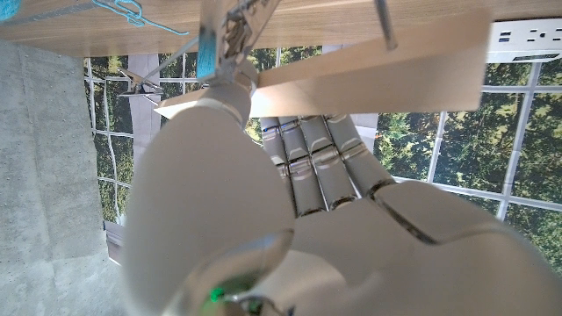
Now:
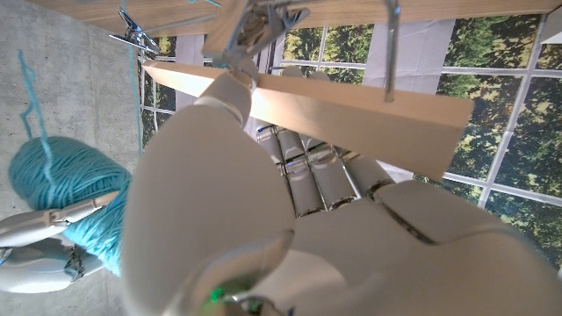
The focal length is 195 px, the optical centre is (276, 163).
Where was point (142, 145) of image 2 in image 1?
[97, 172]
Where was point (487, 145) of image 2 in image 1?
[424, 150]
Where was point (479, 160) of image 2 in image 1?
[419, 163]
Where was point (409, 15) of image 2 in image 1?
[350, 39]
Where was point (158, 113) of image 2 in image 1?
[113, 137]
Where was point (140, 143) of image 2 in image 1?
[95, 170]
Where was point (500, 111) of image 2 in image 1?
[430, 120]
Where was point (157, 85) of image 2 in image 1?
[110, 107]
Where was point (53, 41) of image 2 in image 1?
out of view
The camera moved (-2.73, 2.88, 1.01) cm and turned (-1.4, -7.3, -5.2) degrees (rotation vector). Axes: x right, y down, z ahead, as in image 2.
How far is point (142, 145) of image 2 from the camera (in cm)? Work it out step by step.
Match in image 1: (97, 172)
Lens distortion: small
With the camera's turn undone = (97, 172) rotated by (1.4, 7.3, 5.2) degrees = (138, 153)
Shift in y = 153 - 145 = 8 px, too small to triangulate
Depth by eye ≈ 99.8 cm
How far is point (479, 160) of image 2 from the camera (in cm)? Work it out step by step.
Match in image 1: (419, 163)
Lens distortion: small
With the camera's turn undone = (419, 163) rotated by (1.4, 7.3, 5.2) degrees = (461, 174)
Shift in x = 461 - 479 = -18 px
Pixels from centre = 461 - 276 = 185 px
Depth = (focal length × move right - pixels from centre × move ahead) / shift = (195 × (-2.73) - 185 × 1.01) / (-18) = (-532.35 - 186.85) / (-18) = -719.2 / (-18) = 40.0 cm
